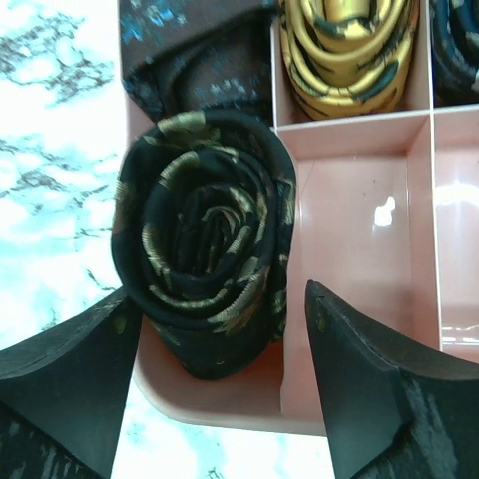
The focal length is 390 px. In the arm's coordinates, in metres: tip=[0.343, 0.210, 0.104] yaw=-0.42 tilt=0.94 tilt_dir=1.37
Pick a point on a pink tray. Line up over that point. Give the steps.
Pink tray: pixel (355, 248)
Going straight down, the gripper lands at: (269, 279)
Gap right in the picture ~ 0.050 m
Gap up in the picture ~ 0.017 m
Picture right, in the arm's axes = (cos(yaw), sin(yaw)) = (cos(-0.42), sin(-0.42)) = (0.913, -0.408)
Picture up, in the arm's axes = (-sin(yaw), cos(yaw)) = (0.408, 0.913)
Move = gap right * picture right + gap up * picture up = 0.050 * (0.913, -0.408) + 0.017 * (0.408, 0.913) = (0.053, -0.005) m
Target = tip + move = (0.343, 0.210) + (0.053, -0.005) = (0.396, 0.205) m
Distance to move = sqrt(0.053**2 + (-0.005)**2) = 0.053 m
Lined up already (within 0.02 m)? 0.053 >= 0.02, so no
